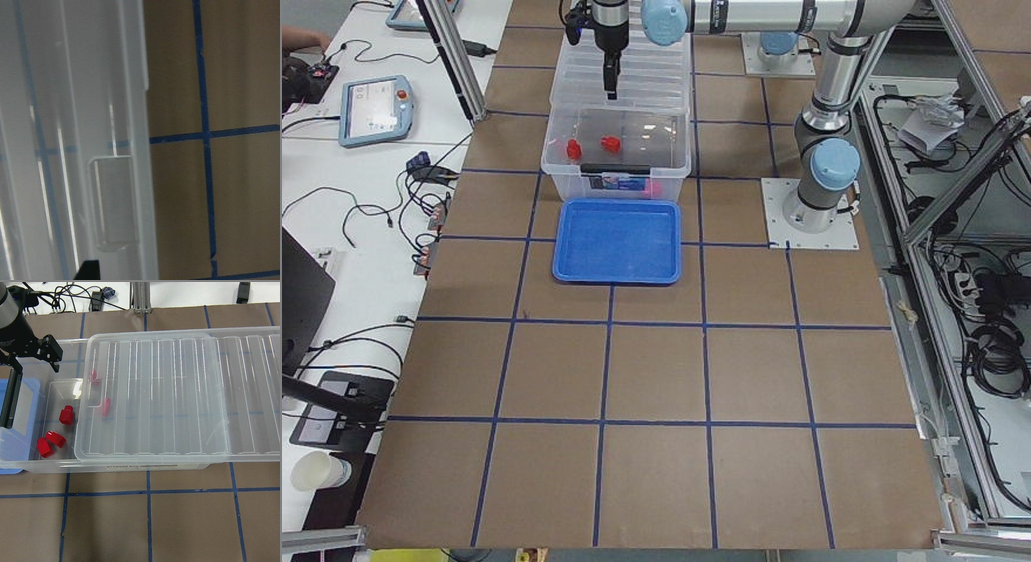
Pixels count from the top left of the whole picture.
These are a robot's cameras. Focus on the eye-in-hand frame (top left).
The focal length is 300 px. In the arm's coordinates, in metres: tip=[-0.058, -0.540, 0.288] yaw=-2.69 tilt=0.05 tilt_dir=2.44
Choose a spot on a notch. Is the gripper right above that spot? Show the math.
Notch: pixel (115, 201)
Spot straight below the gripper: (172, 164)
Offset right in the picture: about -0.087 m
Offset up in the picture: about -0.057 m
Picture right, in the arm's axes = (cos(yaw), sin(yaw)) = (cos(-2.69), sin(-2.69)) = (-0.900, -0.436)
Picture up, in the arm's axes = (-sin(yaw), cos(yaw)) = (0.436, -0.900)
Move = offset right * picture right + offset up * picture up = -0.087 * (-0.900, -0.436) + (-0.057) * (0.436, -0.900) = (0.053, 0.089) m
New position = tip + move = (-0.058, -0.540) + (0.053, 0.089) = (-0.005, -0.451) m
Distance to move = sqrt(0.053^2 + 0.089^2) = 0.104 m
Lined up (within 0.02 m)? 0.104 >= 0.02, so no
